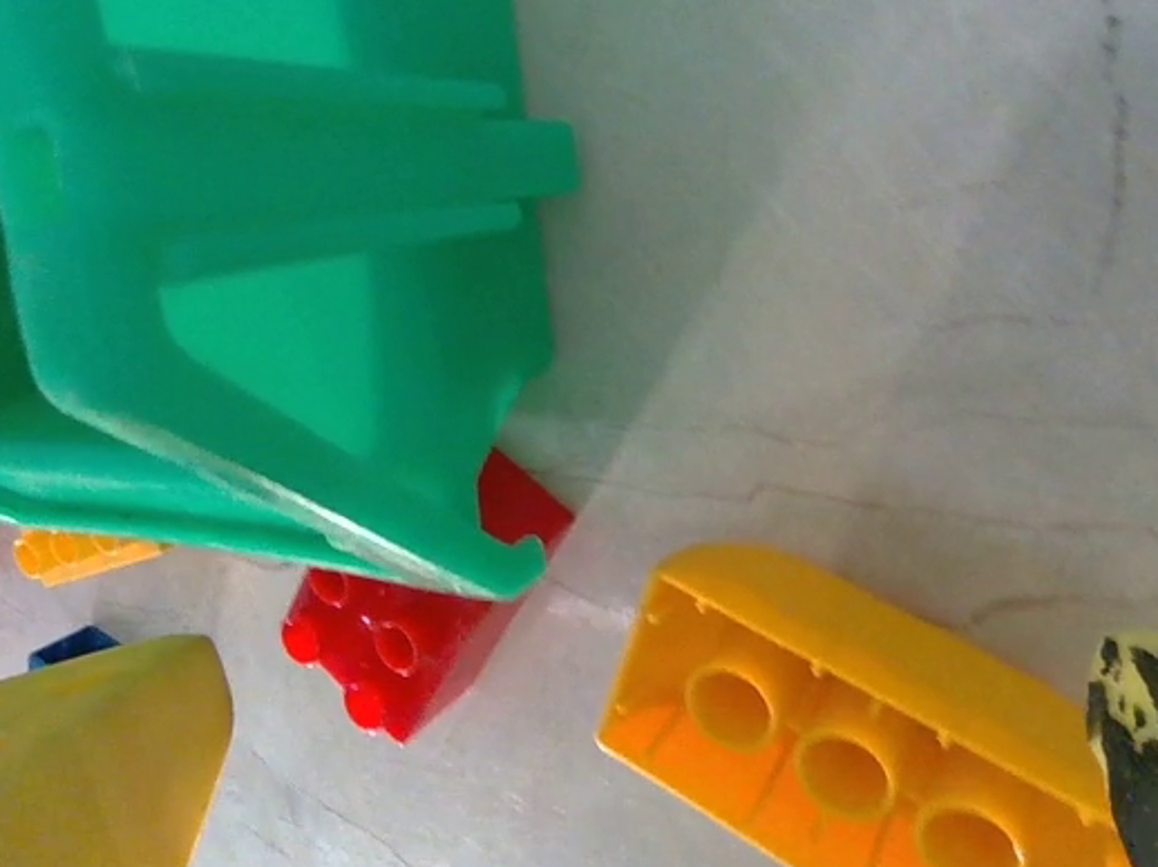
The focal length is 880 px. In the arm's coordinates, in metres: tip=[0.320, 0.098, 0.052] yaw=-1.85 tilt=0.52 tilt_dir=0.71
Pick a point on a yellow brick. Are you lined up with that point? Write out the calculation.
Yellow brick: at (832, 727)
Spot straight below the gripper: (728, 595)
Offset right in the image ~ 0.015 m
Offset up in the image ~ -0.015 m
Image right, in the arm's axes = (cos(yaw), sin(yaw)) = (cos(-1.85), sin(-1.85)) = (-0.276, -0.961)
Image up, in the arm's axes = (-sin(yaw), cos(yaw)) = (0.961, -0.276)
Move = offset right * image right + offset up * image up = 0.015 * (-0.276, -0.961) + (-0.015) * (0.961, -0.276) = (-0.019, -0.010) m
Target = tip + move = (0.320, 0.098) + (-0.019, -0.010) = (0.301, 0.088) m
Distance to move = sqrt((-0.019)**2 + (-0.010)**2) = 0.021 m
Lined up (within 0.02 m)? 0.021 >= 0.02, so no
